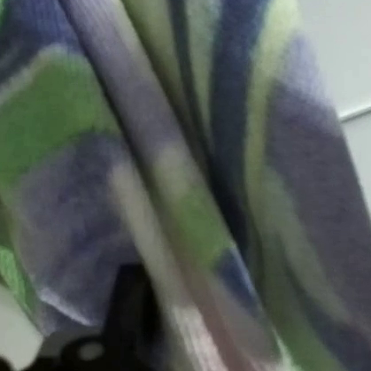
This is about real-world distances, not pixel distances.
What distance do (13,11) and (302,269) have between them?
9.2 centimetres

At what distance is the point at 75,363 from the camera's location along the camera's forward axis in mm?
110

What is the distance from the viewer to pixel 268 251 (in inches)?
5.54

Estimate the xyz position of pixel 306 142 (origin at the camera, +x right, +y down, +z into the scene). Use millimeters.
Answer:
(26, -9, 141)

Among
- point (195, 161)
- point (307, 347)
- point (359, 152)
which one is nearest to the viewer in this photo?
point (307, 347)

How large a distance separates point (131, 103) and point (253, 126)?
0.030m

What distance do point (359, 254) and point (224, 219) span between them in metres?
0.032

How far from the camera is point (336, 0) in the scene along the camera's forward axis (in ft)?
0.985

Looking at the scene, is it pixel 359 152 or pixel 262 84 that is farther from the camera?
pixel 359 152

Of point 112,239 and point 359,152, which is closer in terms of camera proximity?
point 112,239

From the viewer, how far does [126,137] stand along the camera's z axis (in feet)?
0.504

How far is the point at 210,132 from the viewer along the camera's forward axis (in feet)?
0.497

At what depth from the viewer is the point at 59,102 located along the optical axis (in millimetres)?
153

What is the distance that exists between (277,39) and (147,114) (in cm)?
3.4

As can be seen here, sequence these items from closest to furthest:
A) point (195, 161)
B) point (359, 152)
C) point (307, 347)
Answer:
point (307, 347)
point (195, 161)
point (359, 152)

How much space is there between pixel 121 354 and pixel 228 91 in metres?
0.064

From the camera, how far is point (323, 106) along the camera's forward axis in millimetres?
146

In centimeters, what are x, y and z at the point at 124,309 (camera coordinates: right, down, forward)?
(-1.2, 2.5, 13.1)

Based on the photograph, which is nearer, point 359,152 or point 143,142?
point 143,142

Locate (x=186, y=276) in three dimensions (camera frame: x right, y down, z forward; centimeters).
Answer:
(0.0, 2.0, 14.2)

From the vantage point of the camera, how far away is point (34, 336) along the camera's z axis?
0.230 m

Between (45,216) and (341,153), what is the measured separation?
0.068 m

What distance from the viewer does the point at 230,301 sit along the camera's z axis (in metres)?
0.138
